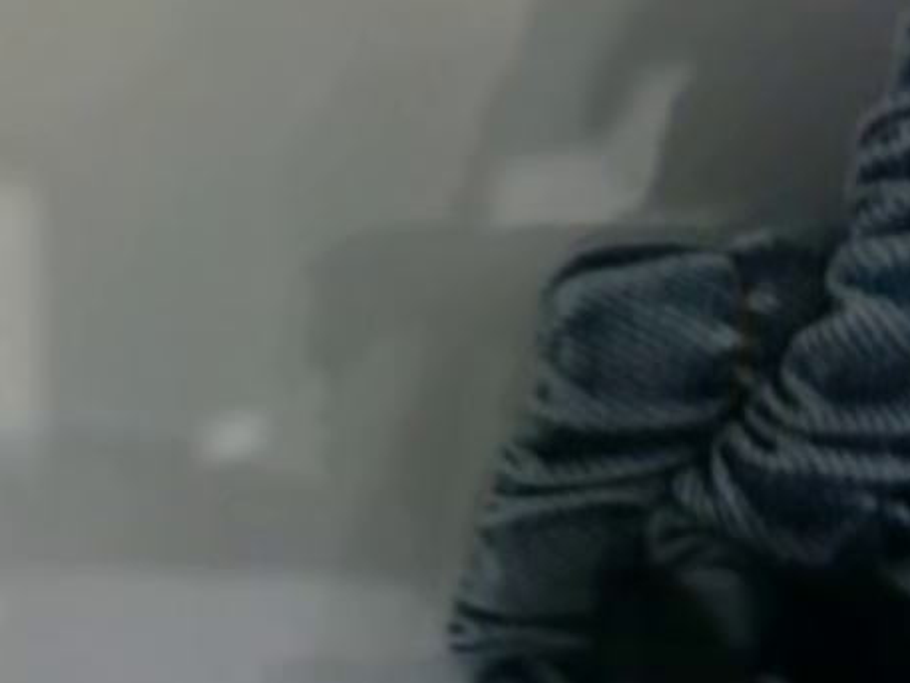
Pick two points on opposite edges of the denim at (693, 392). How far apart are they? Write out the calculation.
Physical span ≈ 4.0 cm
Endpoints: (572, 261), (856, 569)
Span in the image = √((856 - 572)² + (569 - 261)²) = 419 px
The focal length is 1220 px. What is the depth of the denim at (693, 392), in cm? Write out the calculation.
Depth = focal length · physical span / span in the image = 1220 · 4.0 / 419 = 11.6 cm
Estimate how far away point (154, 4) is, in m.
0.114
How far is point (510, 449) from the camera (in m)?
0.127
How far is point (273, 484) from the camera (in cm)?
12.7
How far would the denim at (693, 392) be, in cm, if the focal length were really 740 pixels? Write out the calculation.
Depth = focal length · physical span / span in the image = 740 · 4.0 / 419 = 7.1 cm
